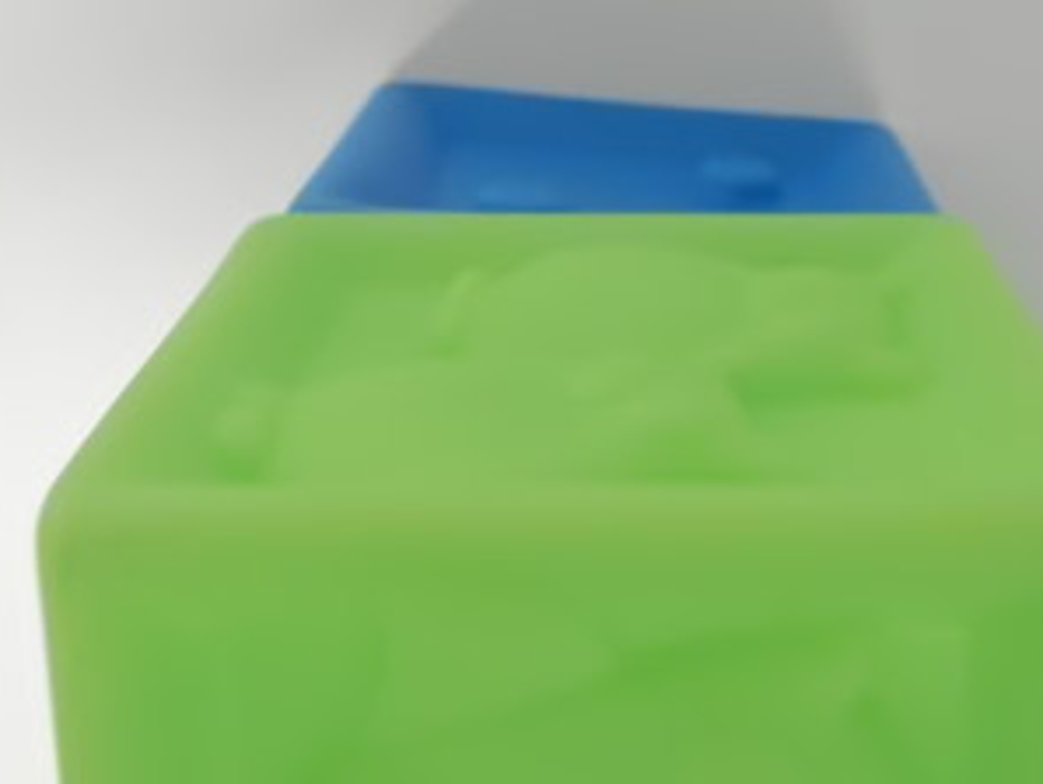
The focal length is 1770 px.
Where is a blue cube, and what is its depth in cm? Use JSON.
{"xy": [425, 148], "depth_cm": 16.5}
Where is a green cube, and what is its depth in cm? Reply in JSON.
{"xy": [603, 631], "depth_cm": 8.5}
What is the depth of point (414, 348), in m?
0.11
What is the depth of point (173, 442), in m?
0.09
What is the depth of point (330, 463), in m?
0.09
